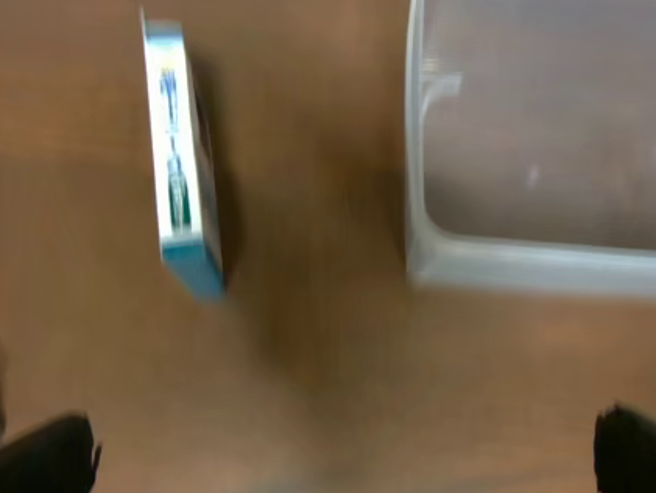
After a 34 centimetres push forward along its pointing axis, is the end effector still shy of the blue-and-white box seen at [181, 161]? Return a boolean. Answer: False
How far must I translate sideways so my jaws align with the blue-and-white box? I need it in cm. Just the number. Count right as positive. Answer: -8
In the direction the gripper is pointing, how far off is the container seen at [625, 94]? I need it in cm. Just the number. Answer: 31
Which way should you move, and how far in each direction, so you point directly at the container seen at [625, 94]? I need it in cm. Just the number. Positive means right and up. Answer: [21, 1]
